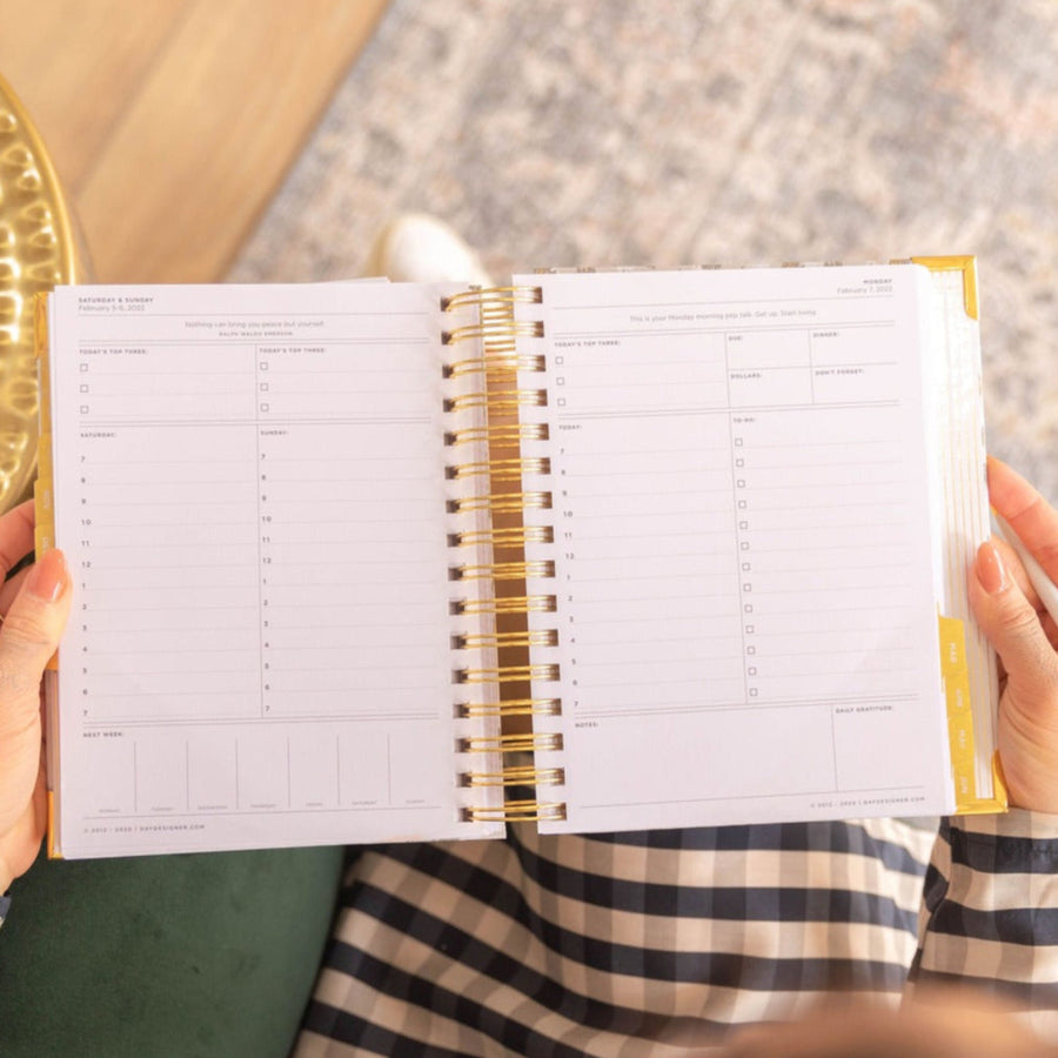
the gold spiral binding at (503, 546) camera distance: 673mm
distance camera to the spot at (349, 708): 663mm
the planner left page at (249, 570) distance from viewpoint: 662mm
